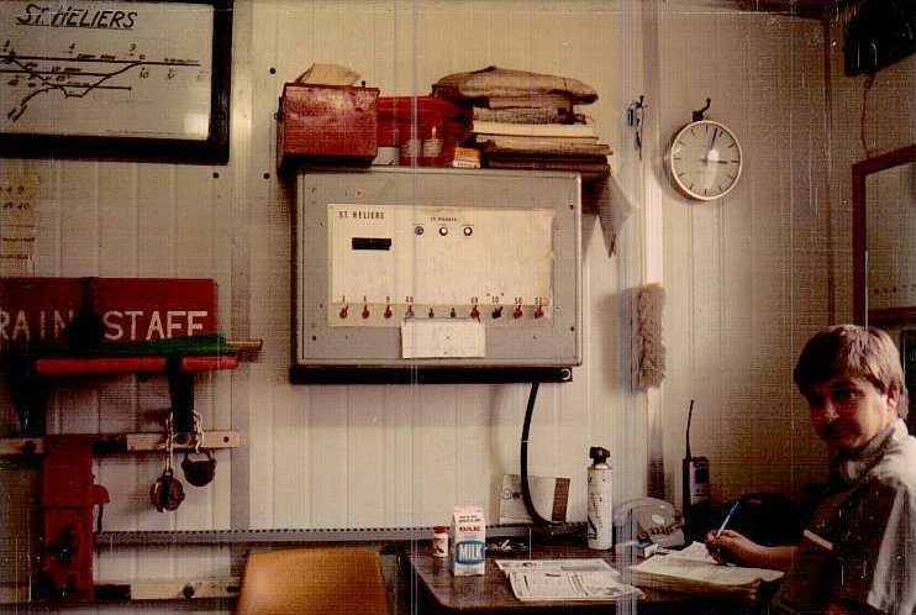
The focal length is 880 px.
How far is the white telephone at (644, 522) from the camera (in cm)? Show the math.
Opposite edges: (613, 524), (682, 524)
Physical size across the line of sight ≈ 22.4 cm
Size in pixels = 682 - 613 = 69 px
Distance from the camera = focal length × physical size / size in pixels = 880 × 22.4 / 69 = 285.7 cm
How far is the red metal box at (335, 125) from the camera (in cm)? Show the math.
Opposite edges: (277, 125), (377, 125)
Physical size across the line of sight ≈ 29.1 cm
Size in pixels = 377 - 277 = 100 px
Distance from the camera = focal length × physical size / size in pixels = 880 × 29.1 / 100 = 256.1 cm
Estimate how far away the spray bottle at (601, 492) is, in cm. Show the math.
Opposite edges: (599, 446), (599, 550)
Physical size across the line of sight ≈ 33.2 cm
Size in pixels = 550 - 446 = 104 px
Distance from the camera = focal length × physical size / size in pixels = 880 × 33.2 / 104 = 280.9 cm
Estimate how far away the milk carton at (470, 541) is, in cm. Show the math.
Opposite edges: (469, 506), (468, 576)
Physical size across the line of sight ≈ 20.0 cm
Size in pixels = √((469 - 468)² + (576 - 506)²) = 70 px
Distance from the camera = focal length × physical size / size in pixels = 880 × 20.0 / 70 = 251.4 cm
